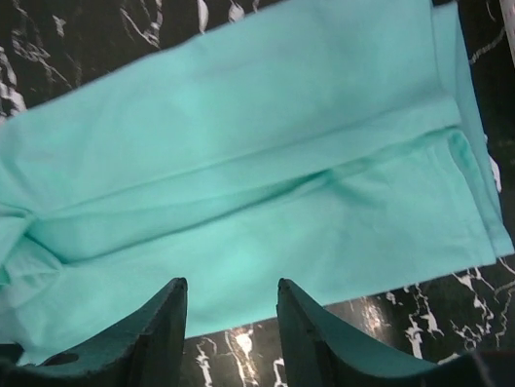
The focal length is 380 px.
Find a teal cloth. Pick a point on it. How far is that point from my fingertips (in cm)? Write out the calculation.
Where the fingertips would meet: pixel (230, 287), depth ≈ 14.9 cm
Teal cloth: pixel (303, 145), depth ≈ 28.9 cm
Ahead = object depth - fingertip depth = 28.9 - 14.9 = 14.0 cm
Right of the fingertips ≈ 5.4 cm
Down from the fingertips ≈ -8.9 cm
Total distance = √(ahead² + right² + down²) = √(14.0² + 5.4² + (-8.9)²) = 17.4 cm
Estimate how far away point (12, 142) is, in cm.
34.1
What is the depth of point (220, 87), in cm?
29.9
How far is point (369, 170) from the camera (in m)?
0.284
